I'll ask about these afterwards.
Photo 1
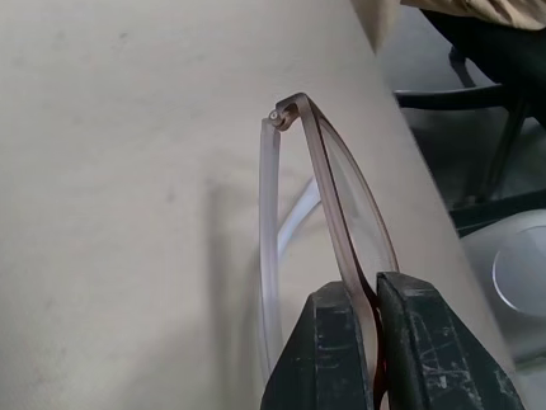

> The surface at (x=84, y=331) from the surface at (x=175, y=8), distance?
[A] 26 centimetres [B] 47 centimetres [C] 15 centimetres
C
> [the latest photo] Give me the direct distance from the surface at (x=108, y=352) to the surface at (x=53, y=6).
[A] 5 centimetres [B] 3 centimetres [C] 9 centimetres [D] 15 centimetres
D
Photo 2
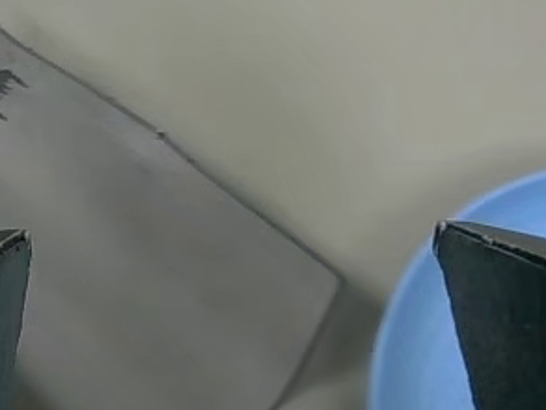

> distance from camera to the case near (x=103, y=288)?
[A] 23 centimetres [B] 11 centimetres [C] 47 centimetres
A
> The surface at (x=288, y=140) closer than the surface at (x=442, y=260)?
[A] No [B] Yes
A
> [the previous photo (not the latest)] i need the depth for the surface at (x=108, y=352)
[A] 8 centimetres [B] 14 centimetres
B
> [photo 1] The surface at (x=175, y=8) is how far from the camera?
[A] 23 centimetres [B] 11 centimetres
A
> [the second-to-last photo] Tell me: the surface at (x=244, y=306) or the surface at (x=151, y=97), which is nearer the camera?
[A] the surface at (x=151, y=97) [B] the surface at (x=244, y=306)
B
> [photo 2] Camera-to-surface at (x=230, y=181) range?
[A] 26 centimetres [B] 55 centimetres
A
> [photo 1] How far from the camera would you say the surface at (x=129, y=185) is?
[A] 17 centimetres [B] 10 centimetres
A
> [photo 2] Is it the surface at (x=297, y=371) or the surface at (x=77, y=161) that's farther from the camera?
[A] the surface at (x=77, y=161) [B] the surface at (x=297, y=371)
A
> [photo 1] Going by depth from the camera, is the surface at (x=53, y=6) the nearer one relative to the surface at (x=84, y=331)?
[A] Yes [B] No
B
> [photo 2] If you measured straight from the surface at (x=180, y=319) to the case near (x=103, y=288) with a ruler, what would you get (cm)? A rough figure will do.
3 centimetres.
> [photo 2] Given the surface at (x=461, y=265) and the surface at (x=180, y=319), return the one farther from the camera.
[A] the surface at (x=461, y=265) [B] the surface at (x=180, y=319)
B
